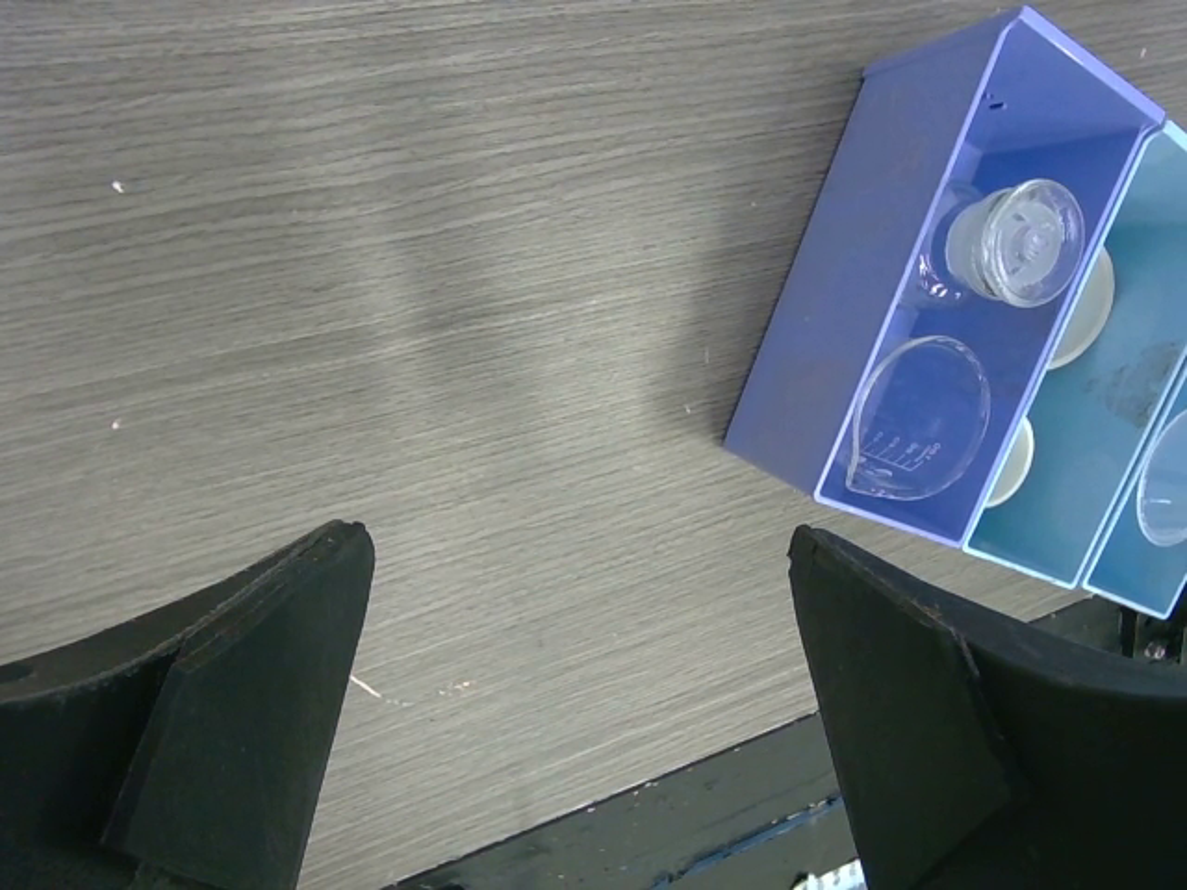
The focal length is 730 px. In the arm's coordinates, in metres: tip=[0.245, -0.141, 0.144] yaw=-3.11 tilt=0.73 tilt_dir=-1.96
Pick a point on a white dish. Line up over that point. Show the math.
White dish: at (1095, 306)
Where the gripper would land: (461, 424)
Error right in the image ≈ 0.274 m
Error up in the image ≈ 0.042 m
Image right, in the arm's axes = (cos(yaw), sin(yaw)) = (cos(-3.11), sin(-3.11)) = (-1.000, -0.032)
Image up, in the arm's axes = (-sin(yaw), cos(yaw)) = (0.032, -1.000)
Move = error right × image right + error up × image up = 0.274 × (-1.000, -0.032) + 0.042 × (0.032, -1.000) = (-0.273, -0.051) m
New position = tip + move = (0.245, -0.141) + (-0.273, -0.051) = (-0.028, -0.192) m
Distance to move = √((-0.273)² + (-0.051)²) = 0.278 m
Already lined up (within 0.02 m)? 0.278 ≥ 0.02, so no
